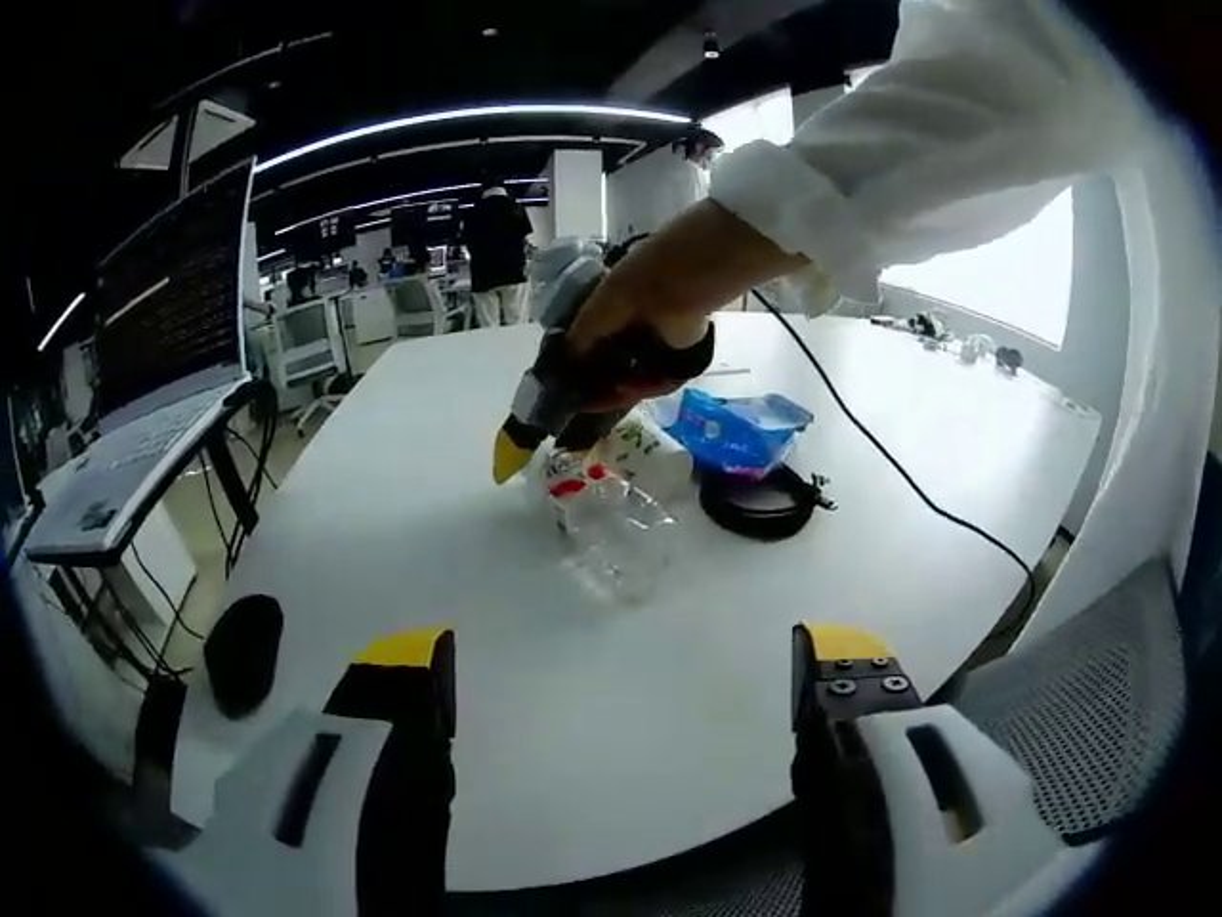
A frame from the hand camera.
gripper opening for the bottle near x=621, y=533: 0.096 m
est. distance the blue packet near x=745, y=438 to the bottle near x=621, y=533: 0.175 m
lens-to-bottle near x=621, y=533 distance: 0.266 m
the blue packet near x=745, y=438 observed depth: 0.375 m
